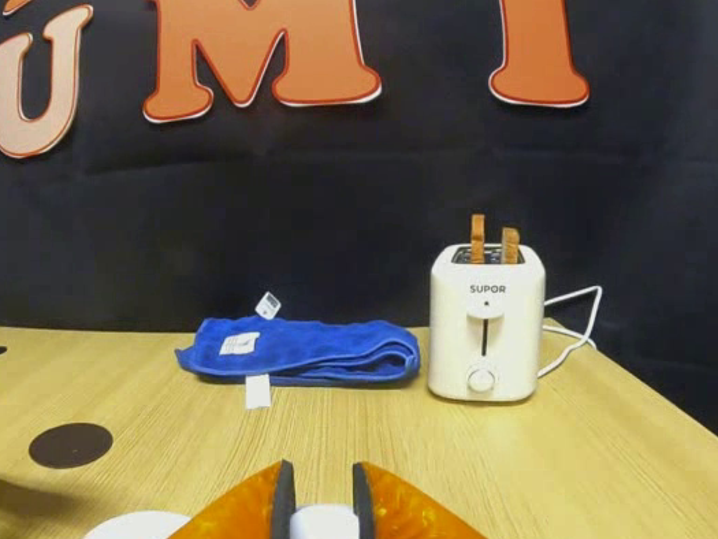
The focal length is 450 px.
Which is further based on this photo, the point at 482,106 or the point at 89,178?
the point at 89,178

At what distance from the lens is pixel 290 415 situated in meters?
0.445

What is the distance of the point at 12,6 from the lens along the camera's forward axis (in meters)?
0.508

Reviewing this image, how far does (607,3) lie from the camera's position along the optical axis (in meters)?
0.461

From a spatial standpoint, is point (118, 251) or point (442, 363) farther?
point (118, 251)

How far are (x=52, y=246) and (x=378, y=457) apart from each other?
0.689 m

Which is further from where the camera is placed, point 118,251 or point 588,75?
point 118,251

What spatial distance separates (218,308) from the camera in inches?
26.83

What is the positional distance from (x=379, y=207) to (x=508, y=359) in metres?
0.304

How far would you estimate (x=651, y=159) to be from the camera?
0.530m

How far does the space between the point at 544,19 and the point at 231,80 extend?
1.538ft

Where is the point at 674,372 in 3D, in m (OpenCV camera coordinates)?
(0.555, 0.197, 0.592)

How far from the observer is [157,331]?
70.4 centimetres

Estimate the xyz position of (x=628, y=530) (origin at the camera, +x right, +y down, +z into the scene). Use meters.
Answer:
(0.202, 0.208, 0.214)

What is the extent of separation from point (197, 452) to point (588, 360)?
49.4cm

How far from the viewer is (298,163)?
1.967ft

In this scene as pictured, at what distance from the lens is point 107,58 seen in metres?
0.551

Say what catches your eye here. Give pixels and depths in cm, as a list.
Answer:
- lid (324,531): 10.6 cm
